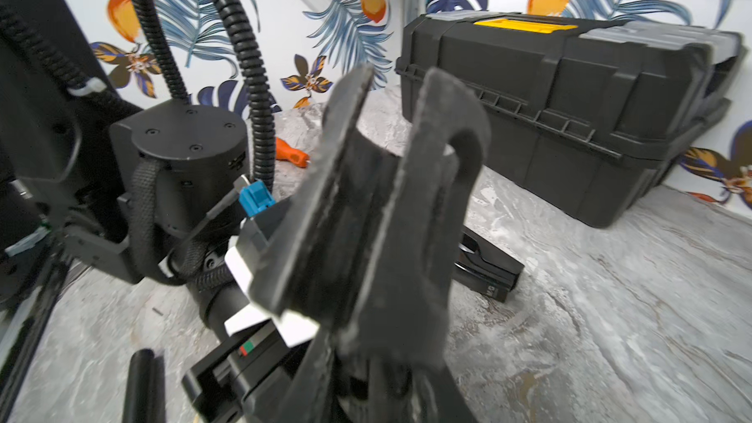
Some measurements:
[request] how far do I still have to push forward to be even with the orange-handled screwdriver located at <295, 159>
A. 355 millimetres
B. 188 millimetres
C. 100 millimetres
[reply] A
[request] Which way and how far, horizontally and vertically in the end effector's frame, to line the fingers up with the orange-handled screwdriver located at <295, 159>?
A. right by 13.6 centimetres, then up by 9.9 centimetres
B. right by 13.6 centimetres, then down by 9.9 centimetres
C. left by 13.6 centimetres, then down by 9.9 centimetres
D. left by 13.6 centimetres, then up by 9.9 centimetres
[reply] C
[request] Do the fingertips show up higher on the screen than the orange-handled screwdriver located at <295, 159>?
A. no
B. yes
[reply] A
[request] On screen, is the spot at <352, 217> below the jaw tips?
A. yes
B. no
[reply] B
